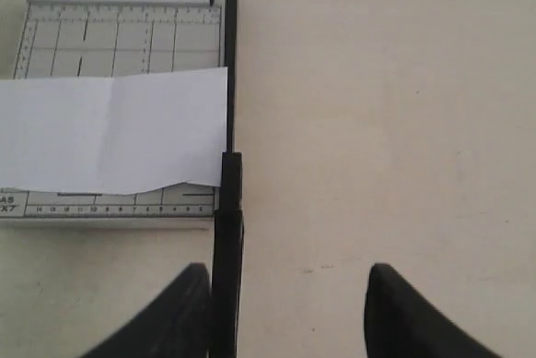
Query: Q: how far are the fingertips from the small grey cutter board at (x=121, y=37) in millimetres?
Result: 352 millimeters.
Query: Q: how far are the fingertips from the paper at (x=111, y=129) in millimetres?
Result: 296 millimeters.
